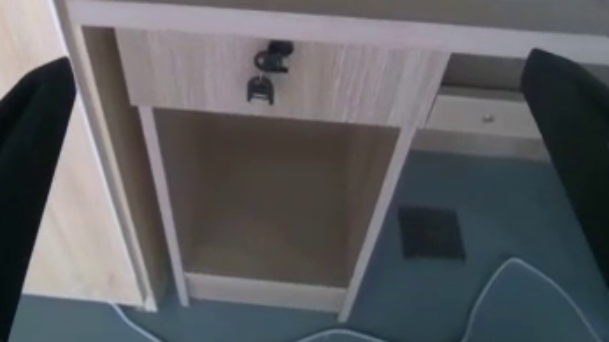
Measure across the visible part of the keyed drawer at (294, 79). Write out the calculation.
Physical span ≈ 26.5 cm
Endpoints: (124, 67), (423, 89)
Span in the image = √((423 - 124)² + (89 - 67)²) = 300 px
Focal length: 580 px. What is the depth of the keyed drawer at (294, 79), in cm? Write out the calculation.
Depth = focal length · physical span / span in the image = 580 · 26.5 / 300 = 51.2 cm
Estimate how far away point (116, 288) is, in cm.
83.6
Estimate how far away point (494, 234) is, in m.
1.028
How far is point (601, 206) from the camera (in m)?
0.102
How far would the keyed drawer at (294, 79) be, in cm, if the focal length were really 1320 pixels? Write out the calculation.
Depth = focal length · physical span / span in the image = 1320 · 26.5 / 300 = 116.6 cm
